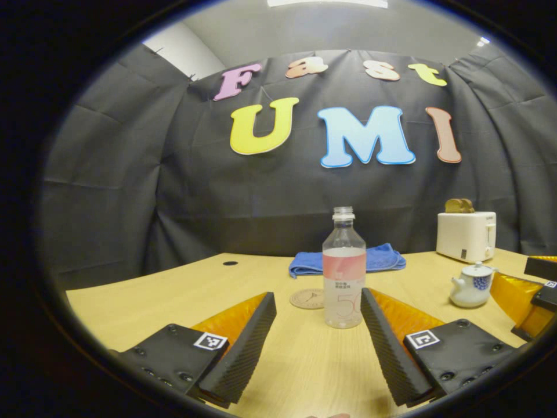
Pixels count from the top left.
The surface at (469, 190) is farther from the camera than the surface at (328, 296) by 24.5 cm.
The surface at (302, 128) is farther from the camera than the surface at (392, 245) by 10.5 cm.
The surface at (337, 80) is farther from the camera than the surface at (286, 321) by 41.2 cm.
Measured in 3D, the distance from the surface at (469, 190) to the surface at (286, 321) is 88.9 cm.
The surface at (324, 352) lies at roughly 16.5 cm from the camera.
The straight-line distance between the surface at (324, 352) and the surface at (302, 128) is 79.5 cm.
